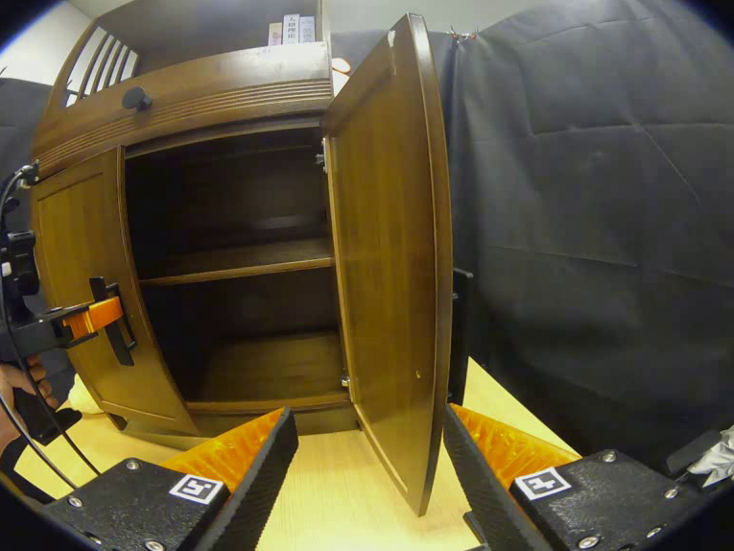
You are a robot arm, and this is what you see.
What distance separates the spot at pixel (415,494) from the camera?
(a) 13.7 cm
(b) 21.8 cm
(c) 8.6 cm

b

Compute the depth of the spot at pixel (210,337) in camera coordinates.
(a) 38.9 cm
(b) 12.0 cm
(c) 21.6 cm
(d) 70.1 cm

d

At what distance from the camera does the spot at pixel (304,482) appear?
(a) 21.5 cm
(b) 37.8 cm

b

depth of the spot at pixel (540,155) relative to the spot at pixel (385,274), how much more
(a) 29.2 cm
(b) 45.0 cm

b

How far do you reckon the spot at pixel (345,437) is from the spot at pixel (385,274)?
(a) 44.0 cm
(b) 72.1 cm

a

